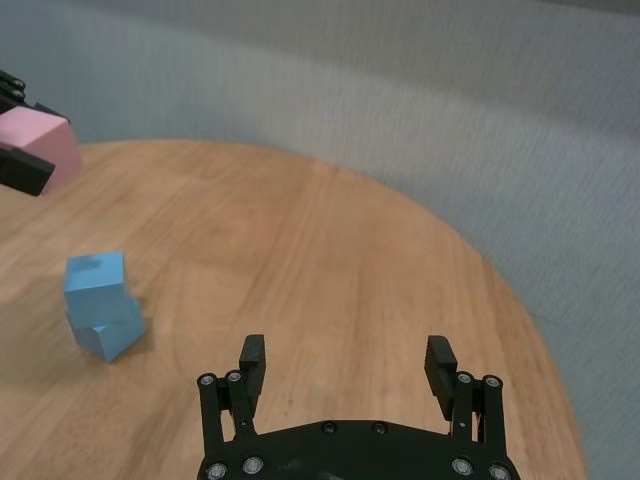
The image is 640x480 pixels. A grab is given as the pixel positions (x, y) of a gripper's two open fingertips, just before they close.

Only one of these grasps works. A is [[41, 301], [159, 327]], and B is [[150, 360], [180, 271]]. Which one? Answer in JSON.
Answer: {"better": "A", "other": "misses"}

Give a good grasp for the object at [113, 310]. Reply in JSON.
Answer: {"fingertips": [[52, 324], [152, 293]]}

